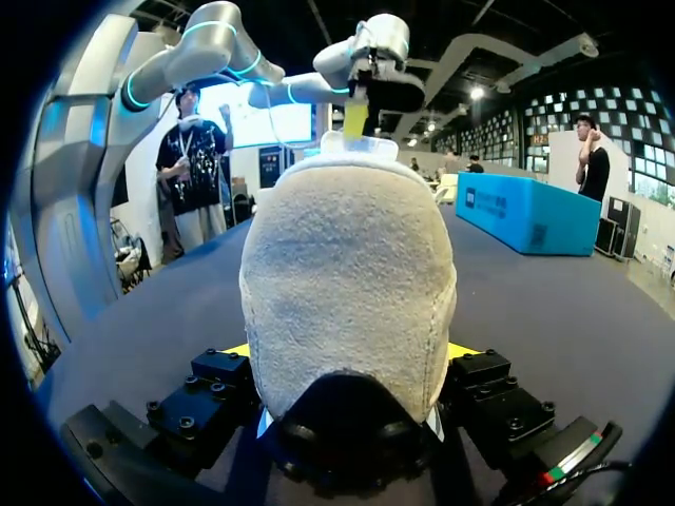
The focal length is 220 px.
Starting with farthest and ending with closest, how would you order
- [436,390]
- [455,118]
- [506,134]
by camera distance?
[455,118]
[506,134]
[436,390]

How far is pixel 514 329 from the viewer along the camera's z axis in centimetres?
15.5

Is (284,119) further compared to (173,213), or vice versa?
(284,119)

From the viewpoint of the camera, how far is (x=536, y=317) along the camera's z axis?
0.16 meters

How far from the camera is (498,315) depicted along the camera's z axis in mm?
177

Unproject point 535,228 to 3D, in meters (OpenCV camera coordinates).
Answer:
(0.338, -0.057, 0.304)

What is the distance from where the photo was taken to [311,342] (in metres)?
0.06

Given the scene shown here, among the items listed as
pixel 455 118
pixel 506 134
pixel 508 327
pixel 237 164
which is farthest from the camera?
pixel 455 118

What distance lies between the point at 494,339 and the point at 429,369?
0.435 feet

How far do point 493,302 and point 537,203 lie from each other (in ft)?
0.82

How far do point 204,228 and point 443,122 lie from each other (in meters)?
7.00

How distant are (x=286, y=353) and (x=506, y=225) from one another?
1.537 ft

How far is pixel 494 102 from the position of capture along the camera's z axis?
13.891ft

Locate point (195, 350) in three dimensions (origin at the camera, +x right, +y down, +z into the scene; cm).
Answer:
(-12.7, 7.4, 13.6)

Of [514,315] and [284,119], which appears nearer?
[514,315]

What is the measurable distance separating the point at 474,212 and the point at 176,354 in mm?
644

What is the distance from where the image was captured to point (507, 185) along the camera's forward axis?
13.94 inches

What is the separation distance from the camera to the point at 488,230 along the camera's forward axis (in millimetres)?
445

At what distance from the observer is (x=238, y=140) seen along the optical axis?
1.50 metres

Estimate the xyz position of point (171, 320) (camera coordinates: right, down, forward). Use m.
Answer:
(-0.184, 0.063, 0.164)

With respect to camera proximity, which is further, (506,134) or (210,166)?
(506,134)

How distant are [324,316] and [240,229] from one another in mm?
518

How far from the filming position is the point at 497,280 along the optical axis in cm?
24.0
